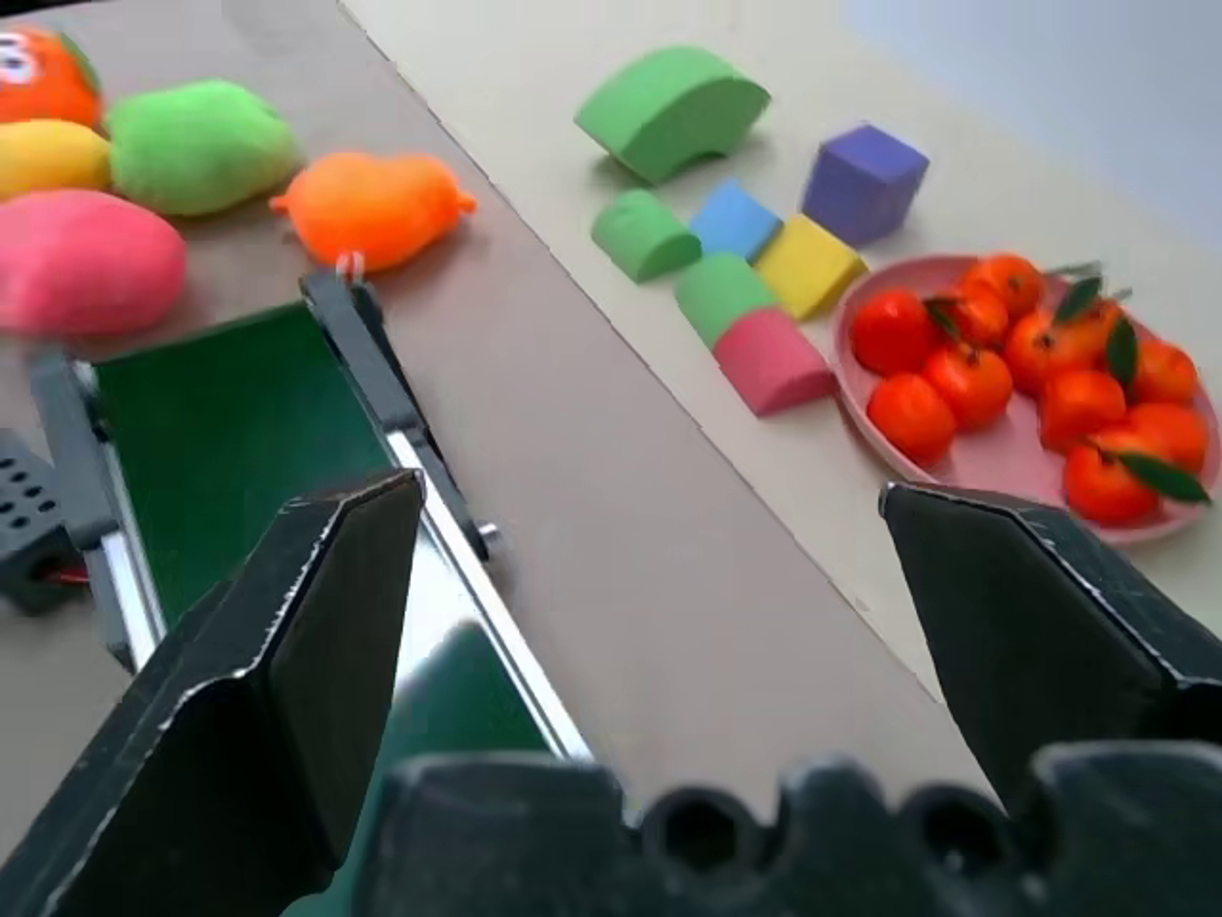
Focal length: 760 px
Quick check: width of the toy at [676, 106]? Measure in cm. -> Roughly 8.4cm.
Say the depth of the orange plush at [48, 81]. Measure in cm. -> Depth: 42.2cm.
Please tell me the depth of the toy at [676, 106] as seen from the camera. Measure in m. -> It's roughly 0.452m from the lens.
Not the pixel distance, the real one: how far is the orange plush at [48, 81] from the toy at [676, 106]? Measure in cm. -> My estimate is 35.7cm.
